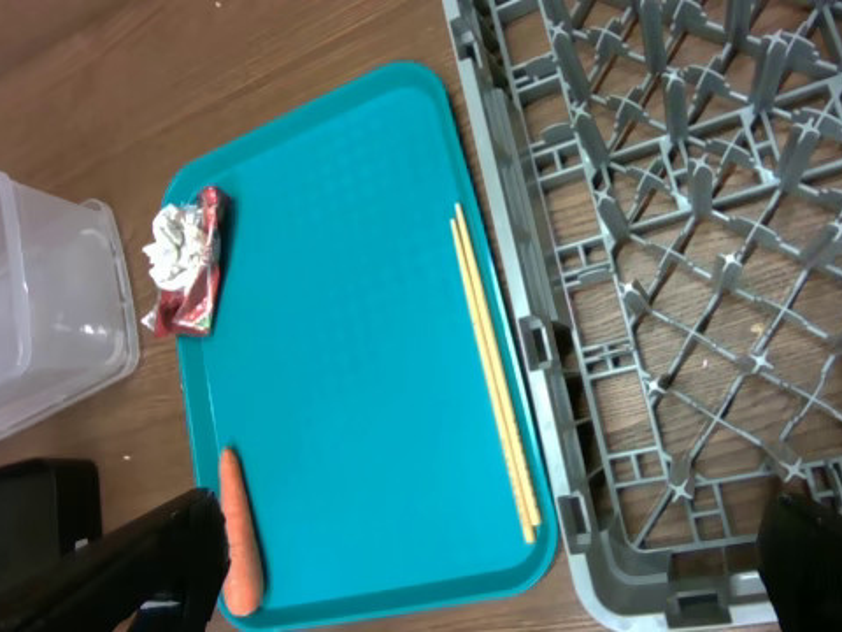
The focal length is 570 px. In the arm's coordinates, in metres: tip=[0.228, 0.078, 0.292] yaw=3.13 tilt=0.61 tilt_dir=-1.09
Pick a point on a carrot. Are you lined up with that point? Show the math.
Carrot: pixel (242, 588)
Going straight down, the gripper lands at: (637, 411)
Error right in the image ≈ -0.301 m
Error up in the image ≈ -0.146 m
Image right, in the arm's axes = (cos(yaw), sin(yaw)) = (cos(3.13), sin(3.13)) = (-1.000, 0.012)
Image up, in the arm's axes = (-sin(yaw), cos(yaw)) = (-0.012, -1.000)
Move = error right × image right + error up × image up = -0.301 × (-1.000, 0.012) + (-0.146) × (-0.012, -1.000) = (0.303, 0.142) m
New position = tip + move = (0.228, 0.078) + (0.303, 0.142) = (0.531, 0.220) m
Distance to move = √(0.303² + 0.142²) = 0.335 m
Lined up (within 0.02 m)? 0.335 ≥ 0.02, so no
